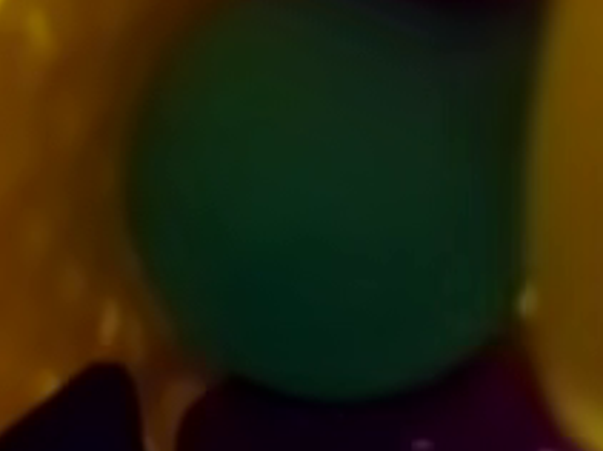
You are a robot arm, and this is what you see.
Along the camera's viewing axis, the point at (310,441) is 178 millimeters out.
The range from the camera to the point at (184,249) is 156 millimeters.
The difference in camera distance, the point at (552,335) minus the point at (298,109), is 30 millimeters.
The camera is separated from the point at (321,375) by 164 millimeters.
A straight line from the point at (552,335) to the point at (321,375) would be 40 millimeters long.
